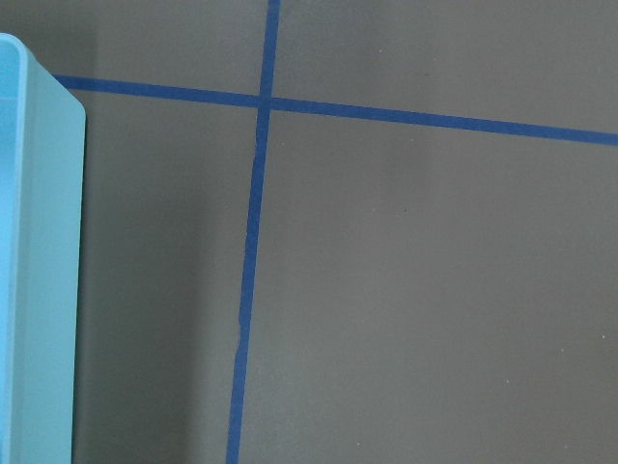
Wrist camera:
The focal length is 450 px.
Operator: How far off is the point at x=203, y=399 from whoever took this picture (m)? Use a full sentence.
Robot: The point at x=203, y=399 appears at a camera distance of 0.378 metres.
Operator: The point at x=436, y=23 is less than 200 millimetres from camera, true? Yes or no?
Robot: no
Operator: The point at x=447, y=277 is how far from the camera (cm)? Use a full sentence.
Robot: The depth of the point at x=447, y=277 is 39.2 centimetres.
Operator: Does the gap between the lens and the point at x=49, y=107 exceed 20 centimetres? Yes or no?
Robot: yes
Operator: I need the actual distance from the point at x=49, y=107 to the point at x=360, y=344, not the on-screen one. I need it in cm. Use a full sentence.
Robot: The distance of the point at x=49, y=107 from the point at x=360, y=344 is about 29.8 centimetres.
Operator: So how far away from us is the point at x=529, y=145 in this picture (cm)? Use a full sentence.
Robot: The point at x=529, y=145 has a depth from the camera of 39.6 centimetres.
